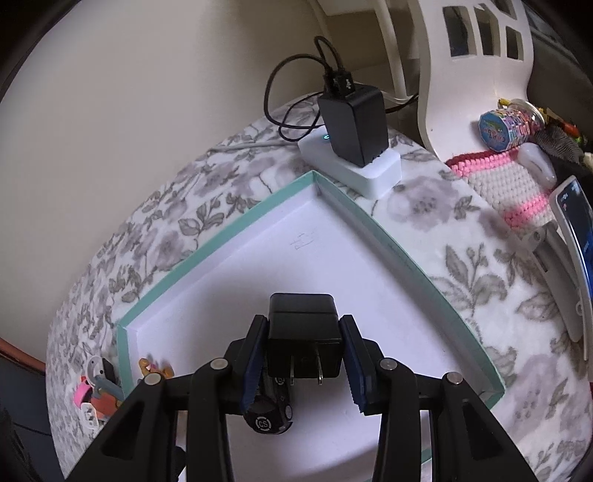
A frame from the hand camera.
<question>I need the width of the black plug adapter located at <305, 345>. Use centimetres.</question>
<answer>roughly 3.3 centimetres</answer>
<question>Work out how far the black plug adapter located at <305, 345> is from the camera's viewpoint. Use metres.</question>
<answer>The black plug adapter located at <305, 345> sits about 0.098 metres away.</answer>
